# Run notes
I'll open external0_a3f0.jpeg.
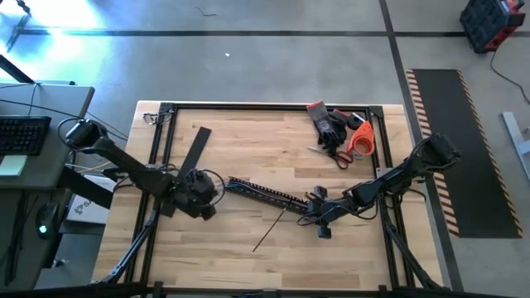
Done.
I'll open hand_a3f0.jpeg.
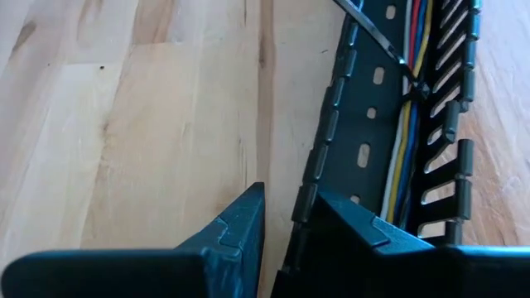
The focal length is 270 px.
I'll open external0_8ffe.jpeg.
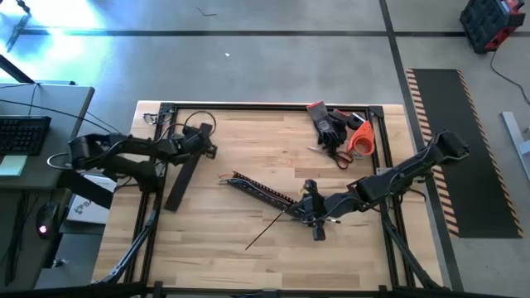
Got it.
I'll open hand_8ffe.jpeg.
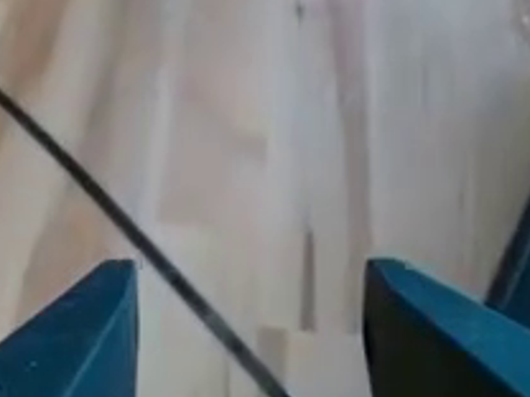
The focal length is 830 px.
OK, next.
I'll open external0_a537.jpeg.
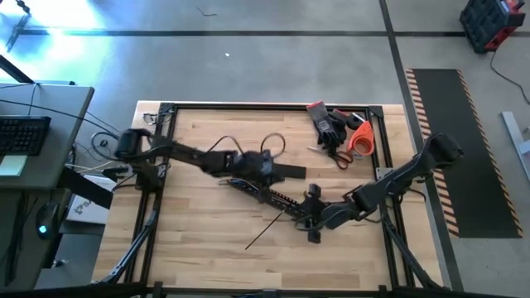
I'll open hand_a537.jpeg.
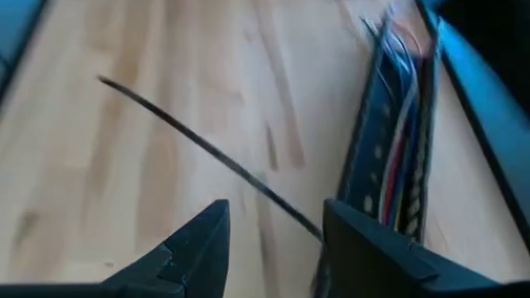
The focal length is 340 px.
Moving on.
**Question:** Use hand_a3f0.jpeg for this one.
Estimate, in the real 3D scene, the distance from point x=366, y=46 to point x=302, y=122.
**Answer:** About 5.5cm, straight-line.

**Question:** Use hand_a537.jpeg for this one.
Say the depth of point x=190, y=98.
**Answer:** That's 32.3cm.

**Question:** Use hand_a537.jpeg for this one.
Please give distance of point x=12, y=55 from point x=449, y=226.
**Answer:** Around 46.0cm.

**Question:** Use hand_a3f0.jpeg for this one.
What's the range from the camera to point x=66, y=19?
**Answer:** That's 19.9cm.

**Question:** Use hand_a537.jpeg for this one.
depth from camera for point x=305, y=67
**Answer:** Looks like 34.8cm.

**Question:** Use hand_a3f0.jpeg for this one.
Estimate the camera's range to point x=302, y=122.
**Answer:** Looks like 14.9cm.

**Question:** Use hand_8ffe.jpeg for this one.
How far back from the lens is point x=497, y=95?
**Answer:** Point x=497, y=95 sits about 39.0cm away.

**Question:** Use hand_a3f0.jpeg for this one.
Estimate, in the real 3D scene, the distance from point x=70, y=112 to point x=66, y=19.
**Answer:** That's roughly 8.4cm.

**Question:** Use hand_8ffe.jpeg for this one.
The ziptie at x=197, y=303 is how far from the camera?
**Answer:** Depth: 31.2cm.

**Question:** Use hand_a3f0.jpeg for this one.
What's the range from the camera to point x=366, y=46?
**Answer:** I'd estimate 14.7cm.

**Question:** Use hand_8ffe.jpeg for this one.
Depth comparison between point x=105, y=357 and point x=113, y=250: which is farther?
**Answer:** Point x=113, y=250 sits farther back.

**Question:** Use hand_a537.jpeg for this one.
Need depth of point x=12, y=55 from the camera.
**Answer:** The camera is 36.5cm from point x=12, y=55.

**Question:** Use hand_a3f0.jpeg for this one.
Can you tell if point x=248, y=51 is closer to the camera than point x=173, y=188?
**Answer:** Nope.

